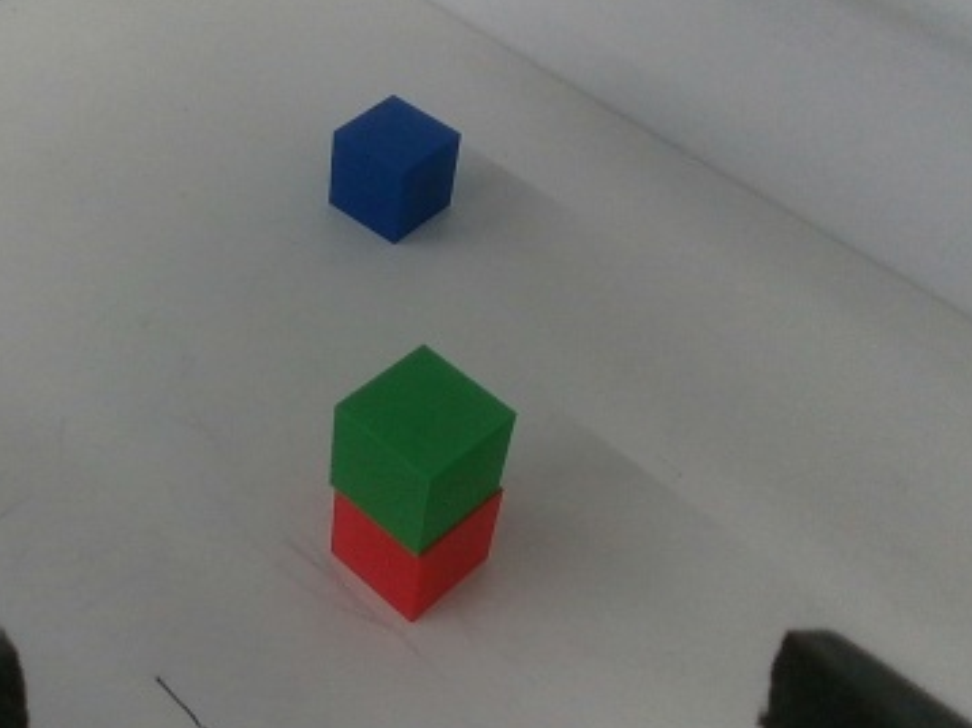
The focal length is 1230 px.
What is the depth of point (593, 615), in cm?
53.7
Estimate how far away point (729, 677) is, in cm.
52.1
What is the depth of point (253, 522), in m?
0.559
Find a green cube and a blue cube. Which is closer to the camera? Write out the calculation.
Green cube: at (422, 425), depth ≈ 47.1 cm
Blue cube: at (397, 148), depth ≈ 66.2 cm
Compare the depths: 47.1 < 66.2
Closer: green cube
